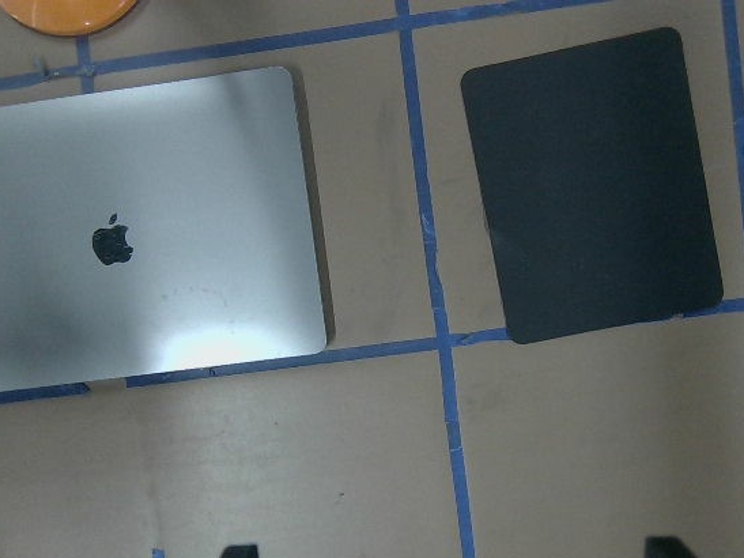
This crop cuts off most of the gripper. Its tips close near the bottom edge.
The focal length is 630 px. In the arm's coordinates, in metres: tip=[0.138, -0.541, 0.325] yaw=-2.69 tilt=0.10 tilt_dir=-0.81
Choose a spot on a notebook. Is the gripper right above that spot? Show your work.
Notebook: at (142, 232)
Spot straight below the gripper: (431, 394)
Gap right in the picture ≈ -0.217 m
Gap up in the picture ≈ 0.128 m
Picture right, in the arm's axes = (cos(yaw), sin(yaw)) = (cos(-2.69), sin(-2.69)) = (-0.900, -0.436)
Picture up, in the arm's axes = (-sin(yaw), cos(yaw)) = (0.436, -0.900)
Move = gap right * picture right + gap up * picture up = -0.217 * (-0.900, -0.436) + 0.128 * (0.436, -0.900) = (0.251, -0.021) m
New position = tip + move = (0.138, -0.541) + (0.251, -0.021) = (0.389, -0.562) m
Distance to move = sqrt(0.251^2 + (-0.021)^2) = 0.252 m
Lined up (within 0.02 m)? 0.252 >= 0.02, so no
